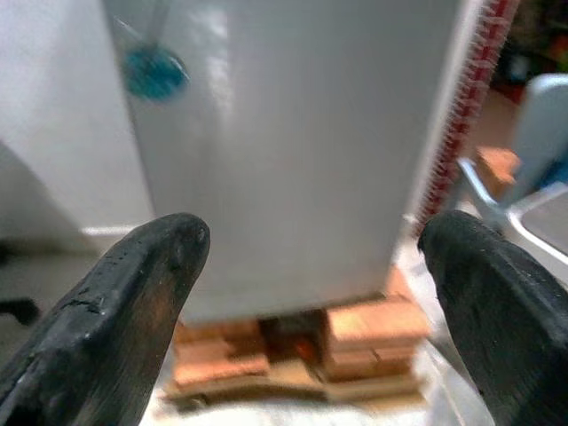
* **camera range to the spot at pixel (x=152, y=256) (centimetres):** 7.1
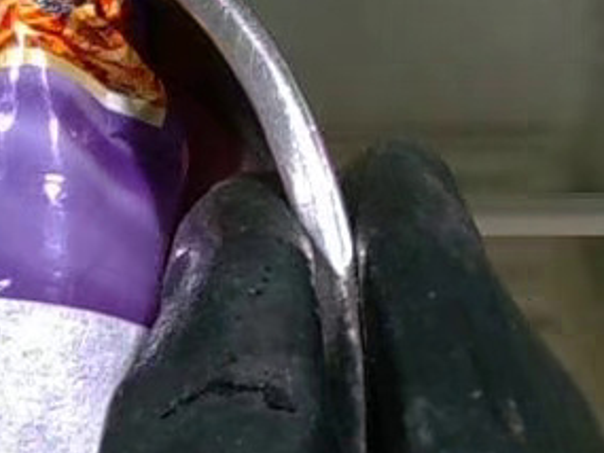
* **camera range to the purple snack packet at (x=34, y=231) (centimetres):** 10.7
